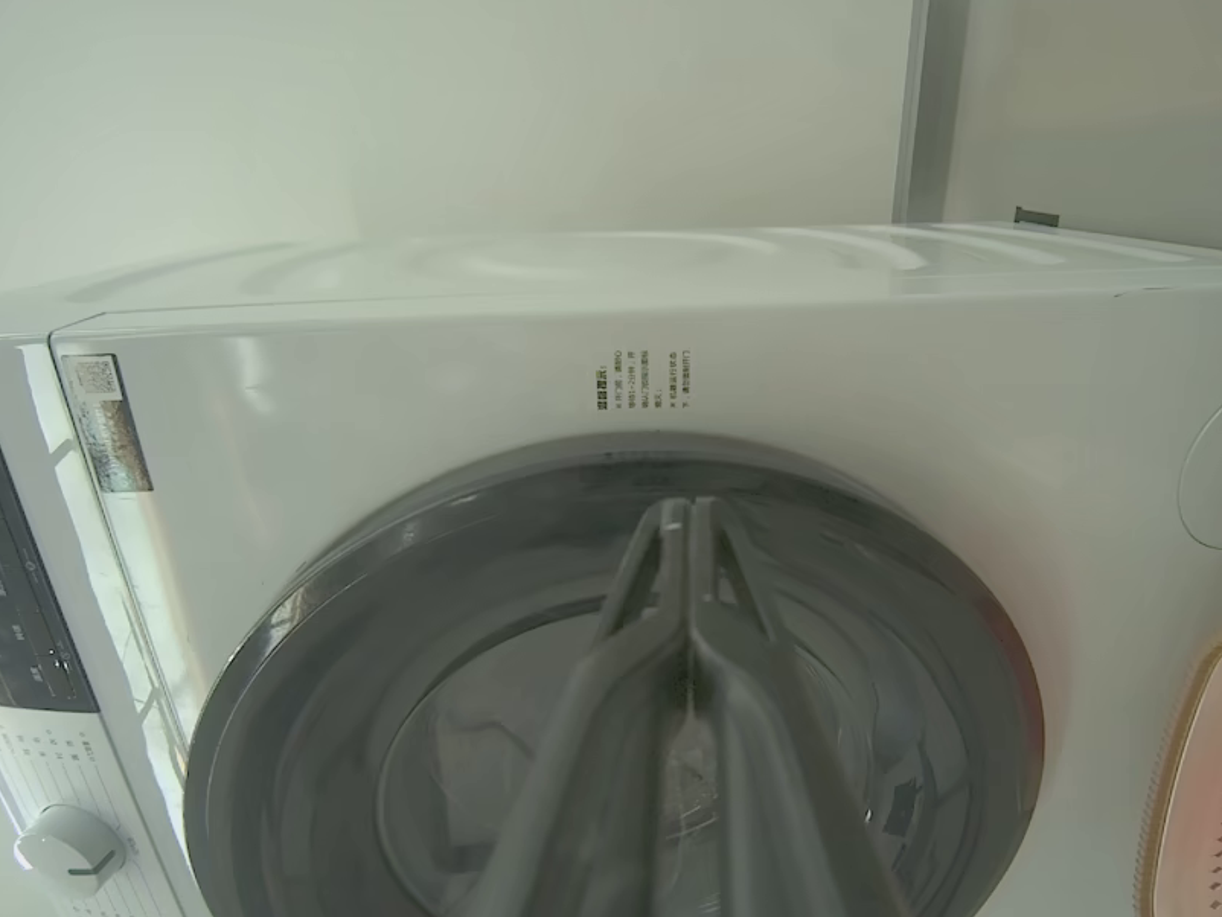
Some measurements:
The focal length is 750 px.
<question>Is the white dial more than 3 cm wide?
1: Yes
2: No</question>
<answer>1</answer>
<question>left or right: which way must the white dial shift to be centred horizontally in the frame?
1: left
2: right</question>
<answer>2</answer>
